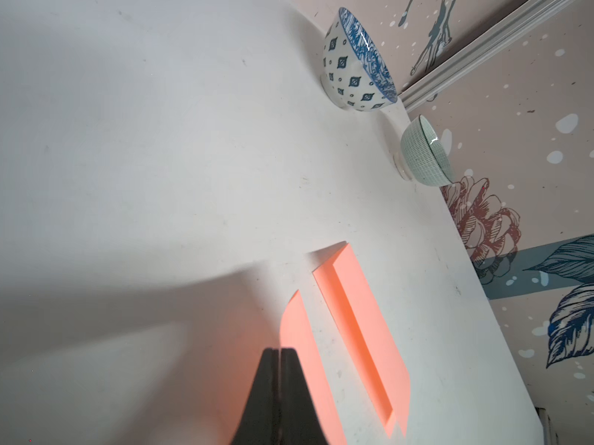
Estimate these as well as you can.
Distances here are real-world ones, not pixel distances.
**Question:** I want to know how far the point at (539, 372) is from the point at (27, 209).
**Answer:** I'd say 0.838 m.

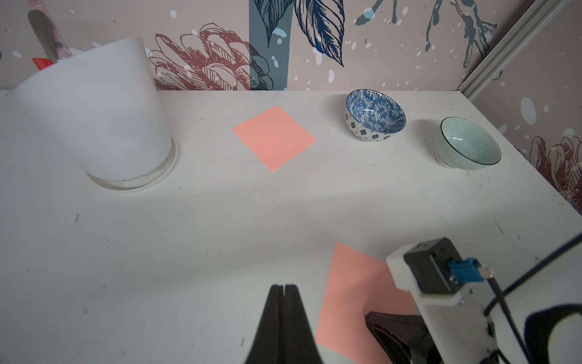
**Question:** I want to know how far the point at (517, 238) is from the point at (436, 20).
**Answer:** I'd say 0.464 m.

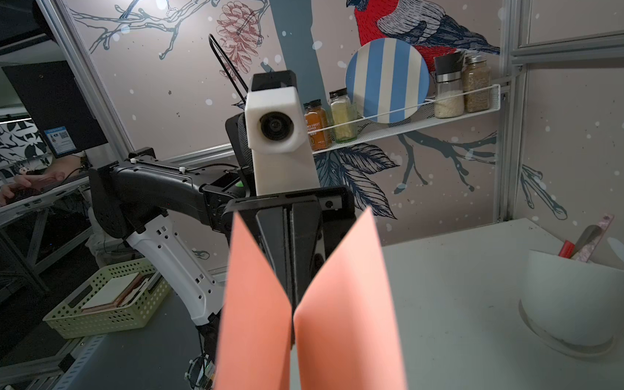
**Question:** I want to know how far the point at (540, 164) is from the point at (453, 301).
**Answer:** I'd say 0.409 m.

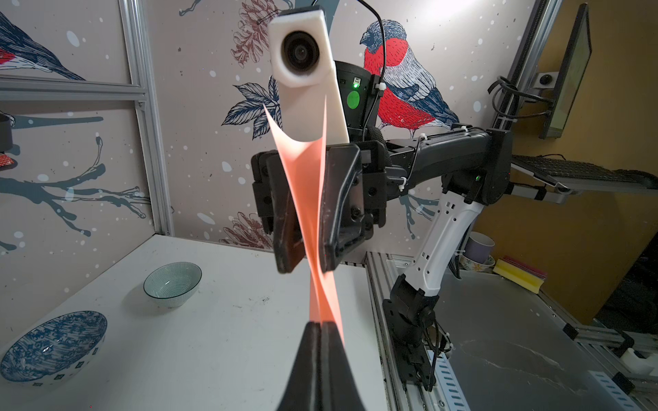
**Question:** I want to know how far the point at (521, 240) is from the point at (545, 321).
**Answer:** I'd say 0.291 m.

